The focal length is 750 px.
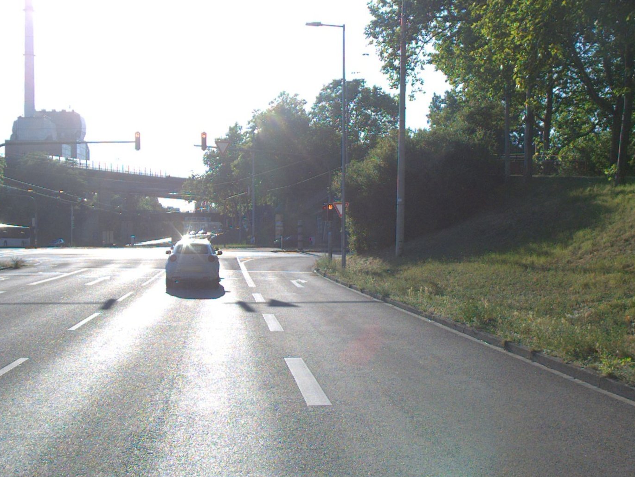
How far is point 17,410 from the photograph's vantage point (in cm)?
667

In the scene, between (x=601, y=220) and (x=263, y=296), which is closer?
(x=263, y=296)

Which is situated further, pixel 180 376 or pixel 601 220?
pixel 601 220

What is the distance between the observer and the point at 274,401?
7.37 meters

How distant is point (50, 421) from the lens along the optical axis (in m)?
6.27

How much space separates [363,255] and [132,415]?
3371 cm

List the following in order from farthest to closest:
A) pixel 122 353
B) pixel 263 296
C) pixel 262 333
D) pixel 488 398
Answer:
pixel 263 296, pixel 262 333, pixel 122 353, pixel 488 398

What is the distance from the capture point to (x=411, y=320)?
1510 centimetres

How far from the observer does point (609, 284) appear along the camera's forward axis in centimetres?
1630

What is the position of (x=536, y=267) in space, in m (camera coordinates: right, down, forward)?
(6.28, 0.78, 21.52)

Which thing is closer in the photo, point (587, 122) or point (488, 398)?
point (488, 398)

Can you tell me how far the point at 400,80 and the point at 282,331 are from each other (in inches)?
898

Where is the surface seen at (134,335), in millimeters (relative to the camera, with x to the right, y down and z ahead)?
(-2946, 1489, 12011)

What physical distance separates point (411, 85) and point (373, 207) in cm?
733

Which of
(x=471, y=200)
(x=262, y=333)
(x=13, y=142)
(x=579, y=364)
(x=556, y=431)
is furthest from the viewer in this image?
(x=471, y=200)

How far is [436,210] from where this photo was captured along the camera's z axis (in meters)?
37.5

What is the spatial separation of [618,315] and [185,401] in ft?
22.7

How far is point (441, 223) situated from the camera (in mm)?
37375

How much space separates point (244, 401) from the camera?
23.7 feet

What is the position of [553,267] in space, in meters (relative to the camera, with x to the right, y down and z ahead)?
(6.45, 0.74, 20.56)

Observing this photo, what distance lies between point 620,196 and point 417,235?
41.3 ft

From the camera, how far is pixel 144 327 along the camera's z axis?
13.2m

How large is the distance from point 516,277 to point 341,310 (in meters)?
5.97
